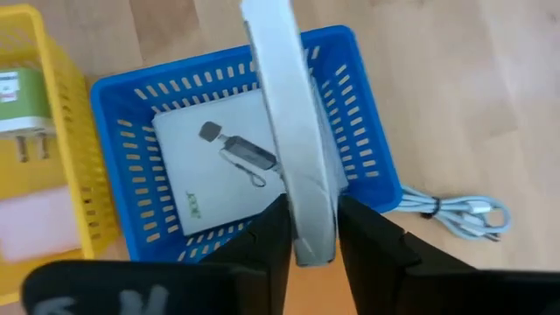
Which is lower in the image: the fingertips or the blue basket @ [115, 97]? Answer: the fingertips
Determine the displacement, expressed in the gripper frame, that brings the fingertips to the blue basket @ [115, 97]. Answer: 4 inches left, 1 inch up and 3 inches forward
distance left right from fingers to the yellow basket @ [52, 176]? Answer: 7 inches left
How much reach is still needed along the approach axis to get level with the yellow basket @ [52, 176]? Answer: ~3 inches
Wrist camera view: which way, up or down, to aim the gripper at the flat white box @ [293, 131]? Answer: up
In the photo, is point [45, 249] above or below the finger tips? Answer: below
